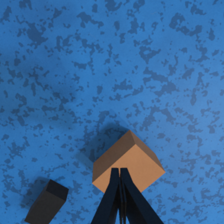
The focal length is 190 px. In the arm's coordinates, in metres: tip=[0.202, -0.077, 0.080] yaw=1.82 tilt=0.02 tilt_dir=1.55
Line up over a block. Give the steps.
Block: pixel (130, 158)
Going straight down, the gripper lands at: (112, 137)
Gap right in the image: about 0.014 m
Gap up in the image: about -0.006 m
Image right, in the arm's axes = (cos(yaw), sin(yaw)) = (cos(1.82), sin(1.82)) = (-0.247, 0.969)
Image up, in the arm's axes = (-sin(yaw), cos(yaw)) = (-0.969, -0.247)
Move = gap right * image right + gap up * image up = 0.014 * (-0.247, 0.969) + (-0.006) * (-0.969, -0.247) = (0.002, 0.015) m
Target = tip + move = (0.202, -0.077) + (0.002, 0.015) = (0.204, -0.062) m
Length of the move = sqrt(0.002^2 + 0.015^2) = 0.015 m
Already lined up (within 0.02 m)? 0.015 < 0.02, so yes
